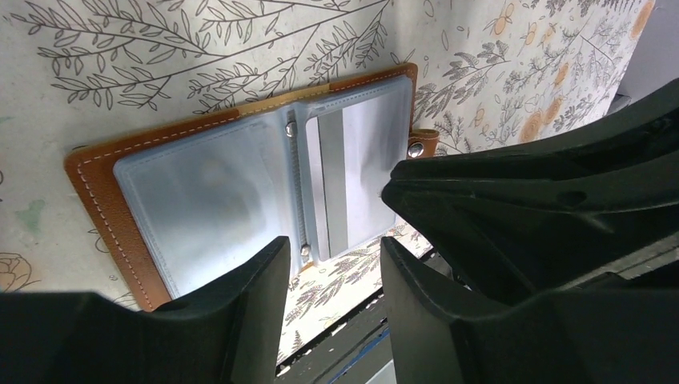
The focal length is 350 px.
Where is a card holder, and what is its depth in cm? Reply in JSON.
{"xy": [263, 171], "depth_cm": 14.3}
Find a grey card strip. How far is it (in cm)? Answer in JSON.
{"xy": [331, 126], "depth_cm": 15.2}
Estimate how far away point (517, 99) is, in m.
0.282
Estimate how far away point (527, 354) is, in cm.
3.9
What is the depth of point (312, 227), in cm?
17.6
